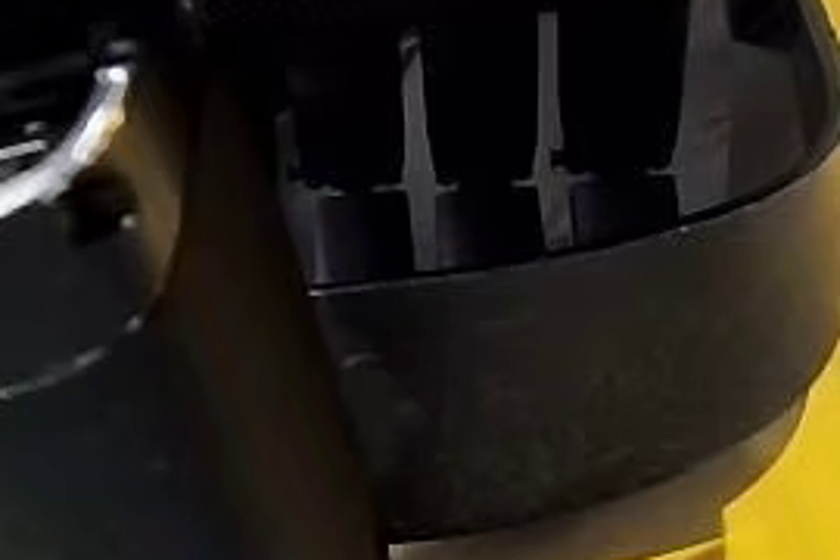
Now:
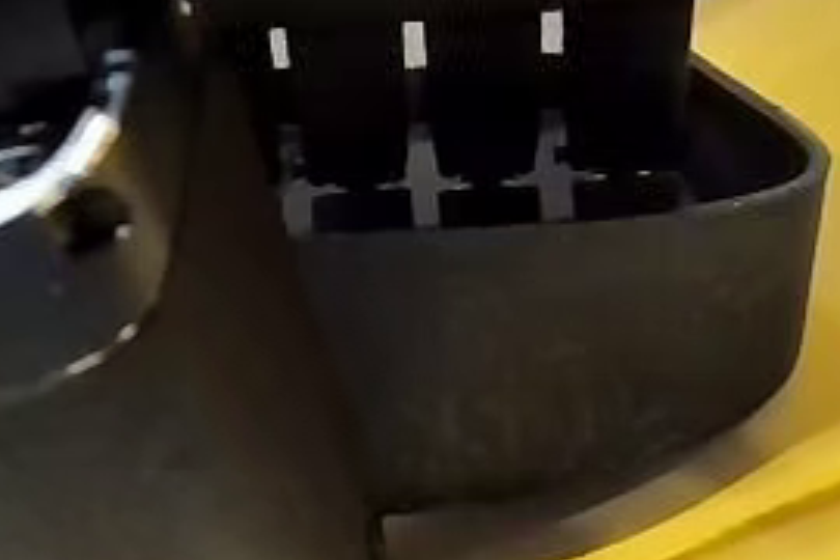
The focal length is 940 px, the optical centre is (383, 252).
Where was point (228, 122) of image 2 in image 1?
on the gripper
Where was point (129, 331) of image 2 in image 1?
on the gripper
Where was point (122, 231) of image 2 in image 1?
on the gripper
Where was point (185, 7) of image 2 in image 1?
on the gripper
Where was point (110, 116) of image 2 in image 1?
on the gripper
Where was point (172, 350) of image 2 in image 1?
on the gripper
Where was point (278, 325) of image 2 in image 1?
on the gripper
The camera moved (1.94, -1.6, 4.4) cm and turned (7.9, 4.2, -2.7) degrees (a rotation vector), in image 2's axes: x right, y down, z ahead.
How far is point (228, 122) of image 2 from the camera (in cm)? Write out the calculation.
Same point in image 1: it moves with the camera, so can't triangulate
Depth ~ 6.3 cm
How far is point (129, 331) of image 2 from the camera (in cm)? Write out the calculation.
Same point in image 1: it moves with the camera, so can't triangulate
Depth ~ 5.1 cm
